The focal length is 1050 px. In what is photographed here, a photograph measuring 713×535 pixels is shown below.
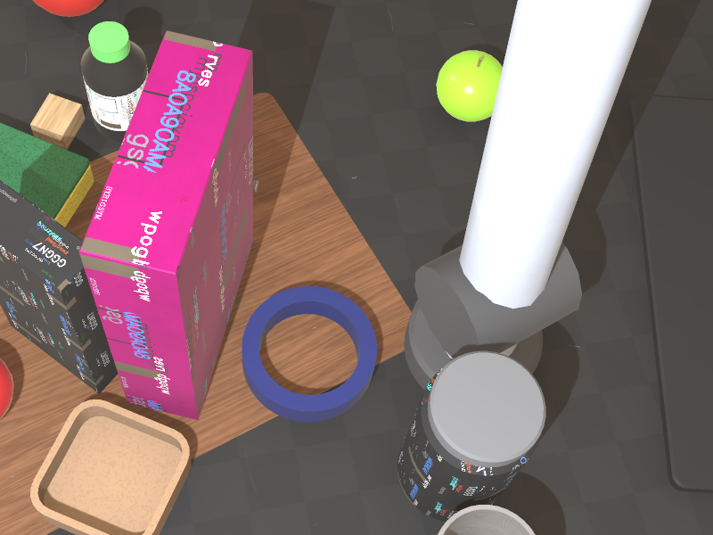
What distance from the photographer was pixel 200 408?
77.8 centimetres

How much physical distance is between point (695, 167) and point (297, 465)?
1.415 ft

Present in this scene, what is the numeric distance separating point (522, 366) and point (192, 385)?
0.223m

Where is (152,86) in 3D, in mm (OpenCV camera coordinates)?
(-119, -106, 612)

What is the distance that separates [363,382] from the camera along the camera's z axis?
0.776 m

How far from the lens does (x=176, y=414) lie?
775 millimetres

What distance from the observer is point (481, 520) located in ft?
2.277

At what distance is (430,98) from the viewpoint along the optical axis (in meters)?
0.928

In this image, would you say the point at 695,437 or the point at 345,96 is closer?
the point at 695,437

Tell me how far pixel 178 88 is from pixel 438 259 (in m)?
0.211

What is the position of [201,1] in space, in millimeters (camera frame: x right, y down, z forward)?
(-141, -243, 955)

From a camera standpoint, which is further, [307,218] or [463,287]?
[307,218]

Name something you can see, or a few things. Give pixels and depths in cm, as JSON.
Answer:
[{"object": "box", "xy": [176, 223], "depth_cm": 57.3}]

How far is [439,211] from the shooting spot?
87.6cm

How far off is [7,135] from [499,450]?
470 mm

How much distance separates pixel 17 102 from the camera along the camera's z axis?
88.9cm

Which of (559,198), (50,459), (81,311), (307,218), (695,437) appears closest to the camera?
(559,198)

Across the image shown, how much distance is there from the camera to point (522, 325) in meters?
0.695
